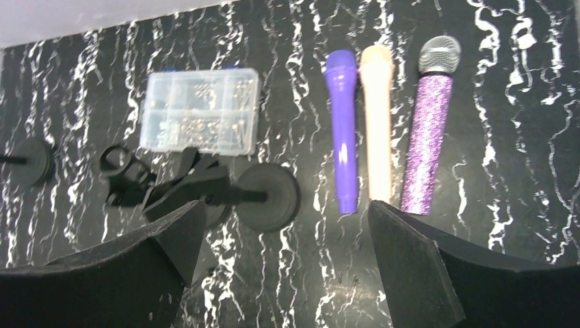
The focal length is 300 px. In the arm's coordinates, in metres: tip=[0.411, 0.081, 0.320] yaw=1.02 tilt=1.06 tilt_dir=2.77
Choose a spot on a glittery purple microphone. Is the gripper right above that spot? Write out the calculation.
Glittery purple microphone: at (427, 157)
Spot straight below the gripper: (347, 211)
Gap right in the picture ≈ 0.106 m
Gap up in the picture ≈ 0.066 m
Picture right, in the arm's axes = (cos(yaw), sin(yaw)) = (cos(1.02), sin(1.02)) = (0.523, 0.852)
Picture up, in the arm's axes = (-sin(yaw), cos(yaw)) = (-0.852, 0.523)
Move = gap right · picture right + gap up · picture up = 0.106 · (0.523, 0.852) + 0.066 · (-0.852, 0.523) = (-0.001, 0.125) m
Goal = tip + move = (0.411, 0.081) + (-0.001, 0.125) = (0.410, 0.206) m
Length of the move = √((-0.001)² + 0.125²) = 0.125 m
Lined up (within 0.02 m)? 0.125 ≥ 0.02, so no
